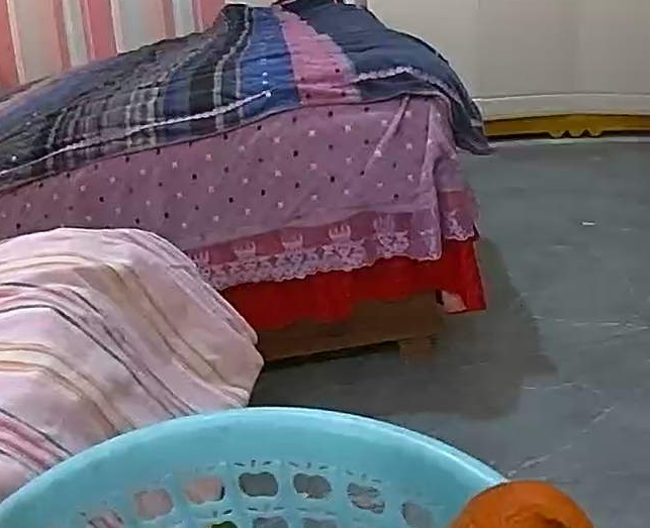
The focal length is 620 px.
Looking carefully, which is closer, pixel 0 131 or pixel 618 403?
pixel 618 403

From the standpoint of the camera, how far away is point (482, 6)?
82.53 inches

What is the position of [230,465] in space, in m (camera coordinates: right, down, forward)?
(-0.040, 0.078, 0.238)

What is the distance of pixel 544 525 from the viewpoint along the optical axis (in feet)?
0.342

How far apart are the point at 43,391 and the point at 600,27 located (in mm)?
2353

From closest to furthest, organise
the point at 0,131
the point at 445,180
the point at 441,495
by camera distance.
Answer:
the point at 441,495 < the point at 445,180 < the point at 0,131

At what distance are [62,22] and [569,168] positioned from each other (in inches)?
92.18

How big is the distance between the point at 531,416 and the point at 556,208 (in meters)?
0.901

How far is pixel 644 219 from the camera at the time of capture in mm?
1539

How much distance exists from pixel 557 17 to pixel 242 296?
177.4 cm

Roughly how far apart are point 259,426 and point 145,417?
0.205m

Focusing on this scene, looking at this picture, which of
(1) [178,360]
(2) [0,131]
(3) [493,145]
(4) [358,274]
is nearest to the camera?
(1) [178,360]

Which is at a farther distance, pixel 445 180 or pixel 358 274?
pixel 358 274

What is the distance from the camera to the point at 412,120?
873mm

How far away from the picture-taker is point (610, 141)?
221.1 centimetres

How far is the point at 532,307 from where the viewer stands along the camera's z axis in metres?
1.201

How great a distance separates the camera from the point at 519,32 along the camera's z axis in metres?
2.139

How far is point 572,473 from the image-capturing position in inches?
31.01

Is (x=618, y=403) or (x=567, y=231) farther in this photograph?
(x=567, y=231)

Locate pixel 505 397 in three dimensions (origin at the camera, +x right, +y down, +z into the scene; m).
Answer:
(0.293, 0.215, 0.965)

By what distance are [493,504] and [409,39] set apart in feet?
3.702

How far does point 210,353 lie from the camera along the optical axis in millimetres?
529

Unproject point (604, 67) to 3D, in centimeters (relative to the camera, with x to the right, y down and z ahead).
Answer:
(102.2, -81.6, 218.6)
